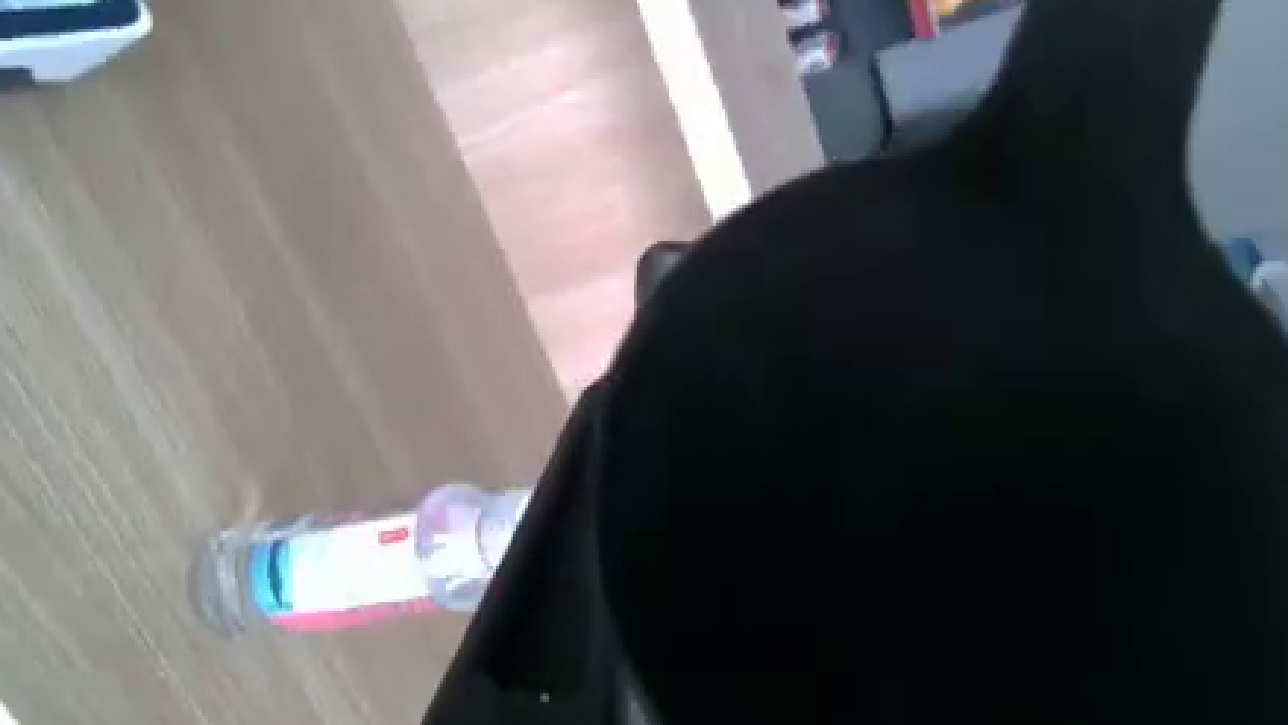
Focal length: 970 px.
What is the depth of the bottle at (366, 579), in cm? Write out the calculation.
True size ≈ 5.1 cm
Opposite edges: (356, 514), (374, 625)
Size in the image = √((374 − 356)² + (625 − 514)²) = 112 px
Distance from the camera = focal length × true size / size in the image = 970 × 5.1 / 112 = 44.2 cm
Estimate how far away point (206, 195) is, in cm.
51.1
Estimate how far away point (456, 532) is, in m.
0.401
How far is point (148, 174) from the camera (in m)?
0.481
